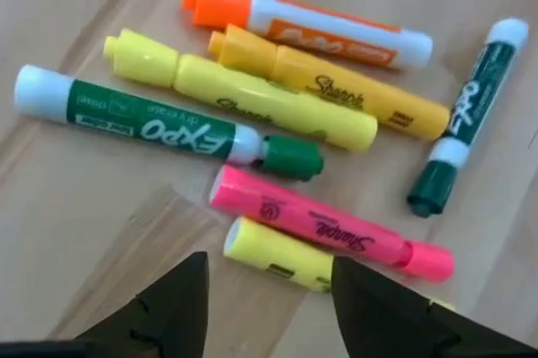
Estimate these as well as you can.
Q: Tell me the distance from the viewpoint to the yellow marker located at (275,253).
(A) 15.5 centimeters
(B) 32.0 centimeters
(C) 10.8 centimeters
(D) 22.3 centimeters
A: A
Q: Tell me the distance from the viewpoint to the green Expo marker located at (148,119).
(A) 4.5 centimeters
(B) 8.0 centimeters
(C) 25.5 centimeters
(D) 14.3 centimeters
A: D
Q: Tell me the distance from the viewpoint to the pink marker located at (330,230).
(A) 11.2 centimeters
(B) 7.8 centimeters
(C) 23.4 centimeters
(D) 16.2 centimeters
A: D
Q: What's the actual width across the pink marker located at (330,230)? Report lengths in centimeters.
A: 1.7 centimeters
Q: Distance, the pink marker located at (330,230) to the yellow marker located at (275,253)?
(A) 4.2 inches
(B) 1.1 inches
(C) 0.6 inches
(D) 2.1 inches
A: B
